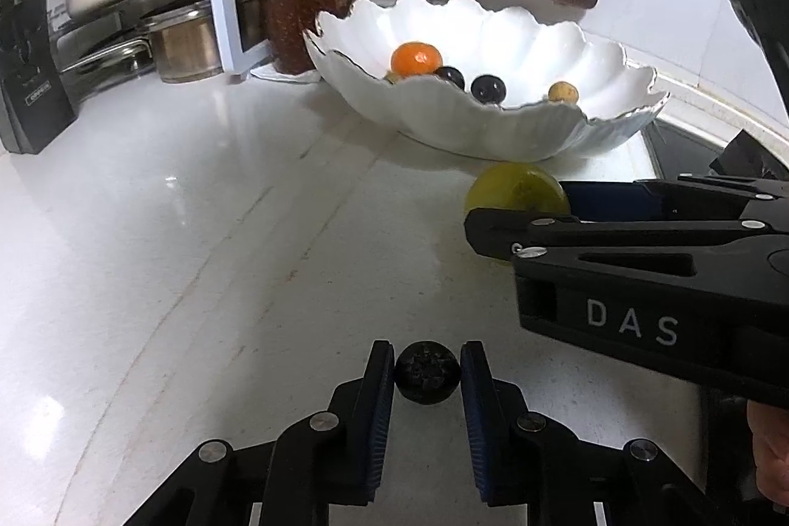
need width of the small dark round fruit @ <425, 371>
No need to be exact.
22 millimeters.
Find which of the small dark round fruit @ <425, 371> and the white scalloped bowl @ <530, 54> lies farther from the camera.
The white scalloped bowl.
